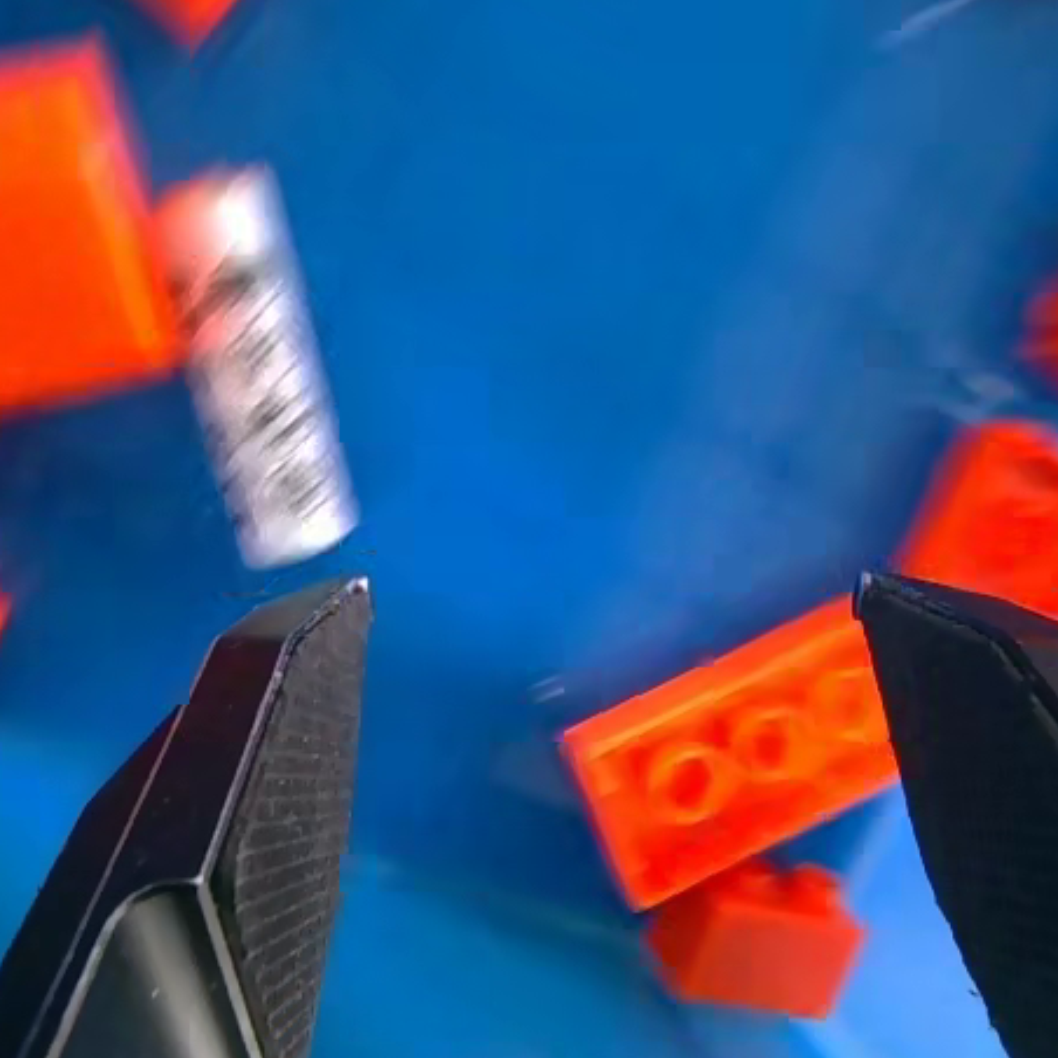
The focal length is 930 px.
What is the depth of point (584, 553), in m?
0.140
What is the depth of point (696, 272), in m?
0.135
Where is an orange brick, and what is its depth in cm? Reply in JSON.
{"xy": [719, 764], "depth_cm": 13.5}
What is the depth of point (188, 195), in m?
0.106
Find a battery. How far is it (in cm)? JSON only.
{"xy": [258, 385], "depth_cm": 11.3}
